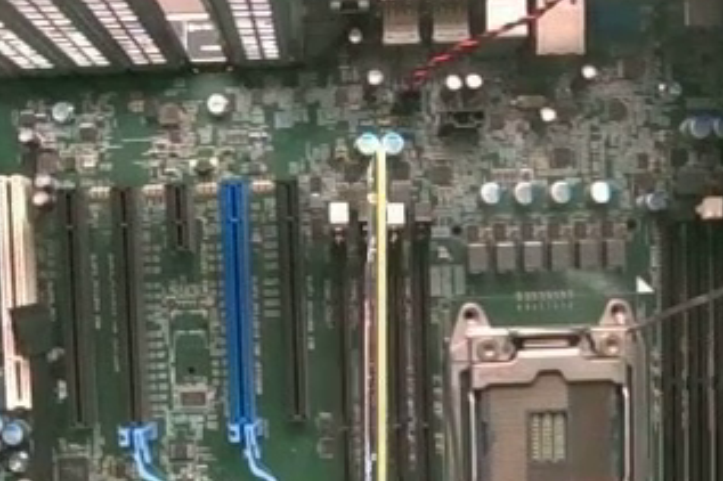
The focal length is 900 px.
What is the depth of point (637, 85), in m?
0.340
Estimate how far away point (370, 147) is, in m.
0.333
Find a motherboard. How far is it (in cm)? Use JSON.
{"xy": [571, 283], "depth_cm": 34.3}
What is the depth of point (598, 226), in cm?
34.1
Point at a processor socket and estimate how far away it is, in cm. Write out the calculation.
Position in the image: (546, 400)
Endpoints: (450, 437), (646, 432)
Size in the image = sqrt((646 - 450)^2 + (437 - 432)^2) = 196 px
True size: about 7.6 cm
Distance from the camera = focal length * true size / size in the image = 900 * 7.6 / 196 = 34.9 cm
